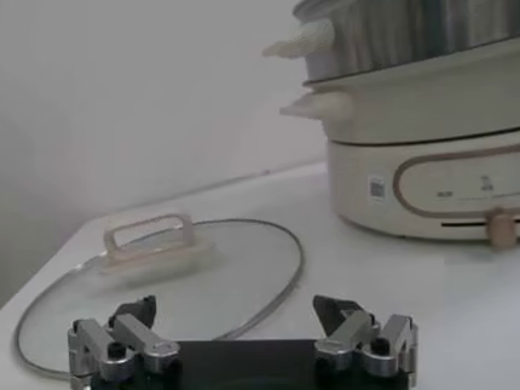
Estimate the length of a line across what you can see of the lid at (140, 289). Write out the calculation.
Actual size ~ 29.1 cm
Edge pixels: (22, 317), (302, 252)
Size in pixels = sqrt((302 - 22)**2 + (317 - 252)**2) = 287 px
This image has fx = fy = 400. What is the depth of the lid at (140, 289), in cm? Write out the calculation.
Distance from the camera = focal length * actual size / size in pixels = 400 * 29.1 / 287 = 40.6 cm
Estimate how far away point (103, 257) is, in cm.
52.2
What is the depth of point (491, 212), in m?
0.290
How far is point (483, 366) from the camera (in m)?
0.206
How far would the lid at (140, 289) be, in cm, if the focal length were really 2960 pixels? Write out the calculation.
Distance from the camera = focal length * actual size / size in pixels = 2960 * 29.1 / 287 = 300.1 cm
